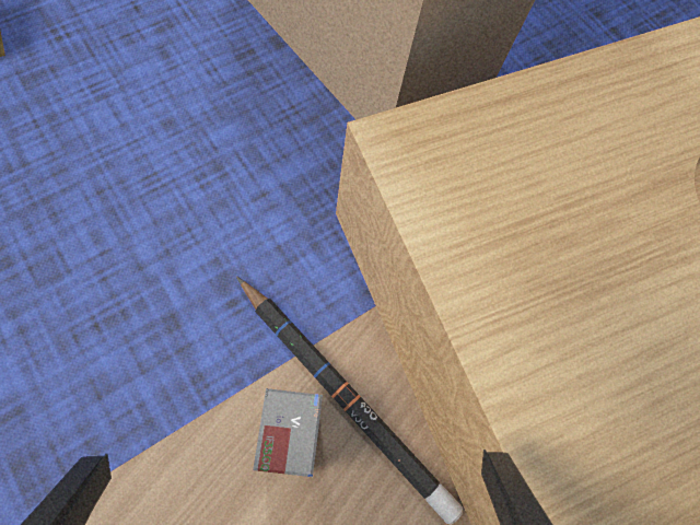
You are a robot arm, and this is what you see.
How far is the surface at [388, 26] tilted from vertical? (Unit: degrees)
0
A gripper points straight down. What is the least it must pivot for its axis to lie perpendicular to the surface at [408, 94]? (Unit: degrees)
90
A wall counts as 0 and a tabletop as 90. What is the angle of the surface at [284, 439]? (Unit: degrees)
90
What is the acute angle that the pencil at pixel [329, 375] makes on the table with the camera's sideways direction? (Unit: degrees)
46
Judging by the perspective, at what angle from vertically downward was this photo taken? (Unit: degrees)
21
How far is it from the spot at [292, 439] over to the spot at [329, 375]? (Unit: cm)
6
